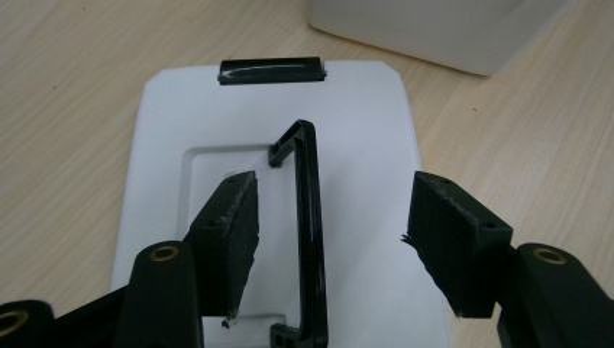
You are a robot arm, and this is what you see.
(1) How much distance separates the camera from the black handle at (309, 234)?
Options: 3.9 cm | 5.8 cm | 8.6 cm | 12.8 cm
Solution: 12.8 cm
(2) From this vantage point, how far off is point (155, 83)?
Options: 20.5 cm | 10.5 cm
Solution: 20.5 cm
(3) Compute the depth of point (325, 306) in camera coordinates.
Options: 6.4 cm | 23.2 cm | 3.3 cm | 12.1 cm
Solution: 12.1 cm
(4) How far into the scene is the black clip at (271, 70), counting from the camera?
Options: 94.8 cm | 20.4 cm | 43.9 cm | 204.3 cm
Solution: 20.4 cm
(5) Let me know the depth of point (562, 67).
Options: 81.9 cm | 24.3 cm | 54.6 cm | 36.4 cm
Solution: 24.3 cm
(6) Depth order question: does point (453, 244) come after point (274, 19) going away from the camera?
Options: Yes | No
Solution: No
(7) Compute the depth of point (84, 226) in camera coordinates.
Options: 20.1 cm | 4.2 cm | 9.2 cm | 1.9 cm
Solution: 20.1 cm
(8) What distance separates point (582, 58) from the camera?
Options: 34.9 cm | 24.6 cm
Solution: 24.6 cm
